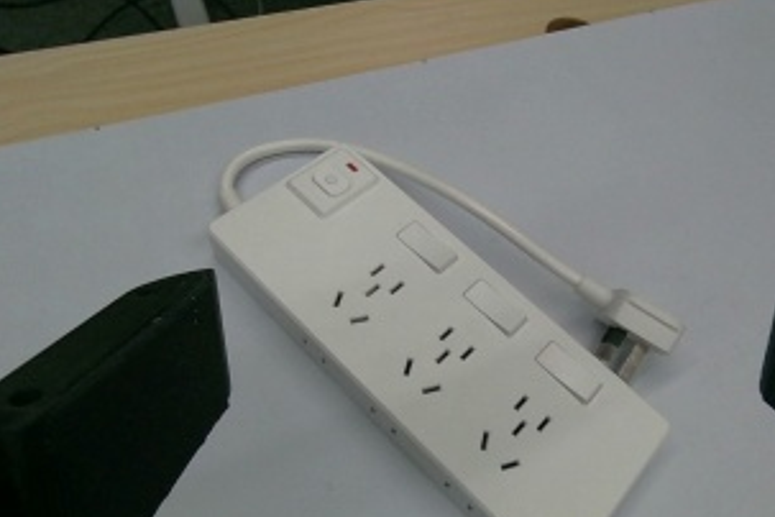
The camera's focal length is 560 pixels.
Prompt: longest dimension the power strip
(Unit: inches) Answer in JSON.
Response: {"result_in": 8.3}

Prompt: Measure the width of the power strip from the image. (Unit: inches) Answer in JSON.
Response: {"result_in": 3.4}

